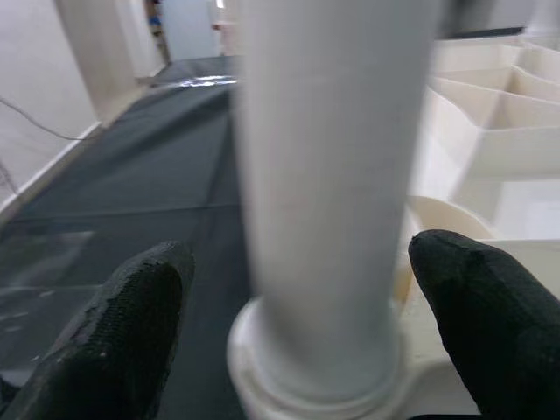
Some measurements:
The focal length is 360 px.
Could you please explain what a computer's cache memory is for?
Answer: Cache memory keeps frequently used data close to the processor so it can be reached quickly.
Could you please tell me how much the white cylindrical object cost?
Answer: Sorry, I can't tell from a photo.
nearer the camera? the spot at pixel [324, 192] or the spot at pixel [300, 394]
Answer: the spot at pixel [324, 192]
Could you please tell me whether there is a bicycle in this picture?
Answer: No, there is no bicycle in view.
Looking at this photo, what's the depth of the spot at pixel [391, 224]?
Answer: 3.4 inches
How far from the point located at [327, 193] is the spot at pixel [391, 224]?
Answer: 0.8 inches
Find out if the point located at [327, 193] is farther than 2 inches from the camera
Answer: yep
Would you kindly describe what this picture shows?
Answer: A white cylindrical object stands upright between two dark gripper fingers, with a dark covered surface on the left and white divided compartments on the right.
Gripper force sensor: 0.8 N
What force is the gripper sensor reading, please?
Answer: It reads 0.8 N.
